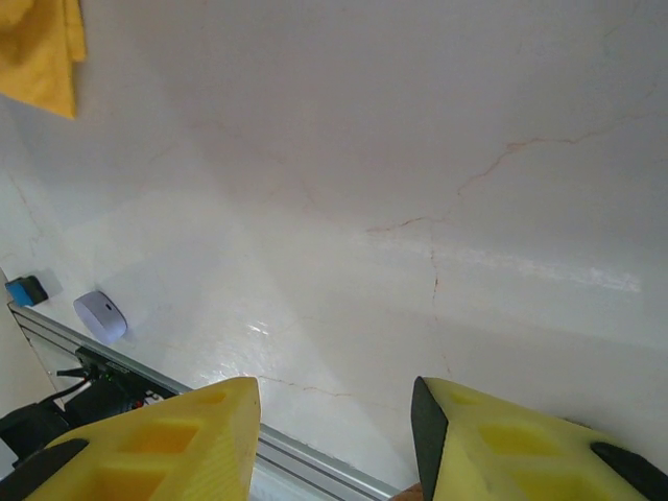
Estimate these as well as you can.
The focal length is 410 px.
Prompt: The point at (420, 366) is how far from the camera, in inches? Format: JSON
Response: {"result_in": 9.5}

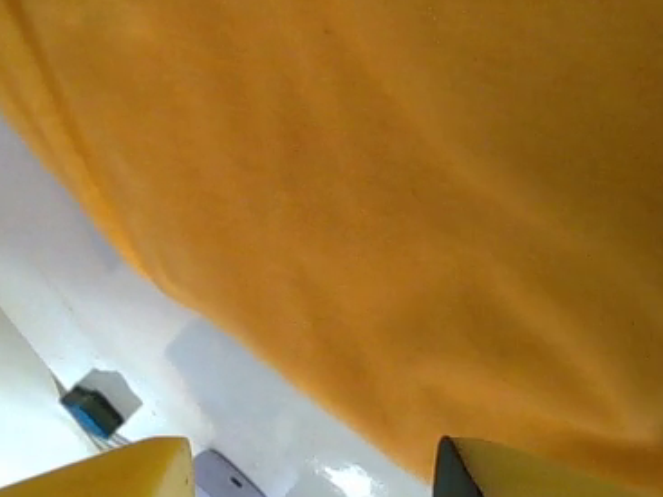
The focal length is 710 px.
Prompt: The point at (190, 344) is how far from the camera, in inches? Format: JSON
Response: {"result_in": 13.4}

